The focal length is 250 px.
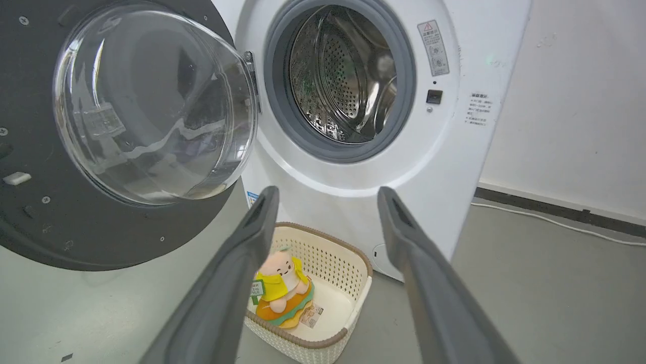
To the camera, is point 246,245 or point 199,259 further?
point 199,259

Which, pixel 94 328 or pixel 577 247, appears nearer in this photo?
pixel 94 328

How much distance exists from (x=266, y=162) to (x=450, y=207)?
461 millimetres

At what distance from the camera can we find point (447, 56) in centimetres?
37.2

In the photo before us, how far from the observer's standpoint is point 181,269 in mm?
724

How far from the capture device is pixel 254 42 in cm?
54.6

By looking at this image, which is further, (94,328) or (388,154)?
(94,328)

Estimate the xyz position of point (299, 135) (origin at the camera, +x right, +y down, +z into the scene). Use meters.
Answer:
(-0.054, -0.108, 0.609)

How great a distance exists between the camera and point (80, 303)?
24.87 inches

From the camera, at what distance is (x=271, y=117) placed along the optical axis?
0.619 meters

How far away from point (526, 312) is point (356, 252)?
44.2cm

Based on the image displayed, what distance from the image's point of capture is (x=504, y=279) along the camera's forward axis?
25.56 inches

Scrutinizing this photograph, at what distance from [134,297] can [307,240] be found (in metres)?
0.495

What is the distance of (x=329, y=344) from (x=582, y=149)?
0.927m

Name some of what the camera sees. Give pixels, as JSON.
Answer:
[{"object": "basket", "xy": [366, 282]}, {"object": "door", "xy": [101, 242]}]

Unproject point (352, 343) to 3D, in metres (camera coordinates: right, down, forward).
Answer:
(0.067, 0.360, 0.534)

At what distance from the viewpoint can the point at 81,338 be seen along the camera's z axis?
549 millimetres

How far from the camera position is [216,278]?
0.069 metres
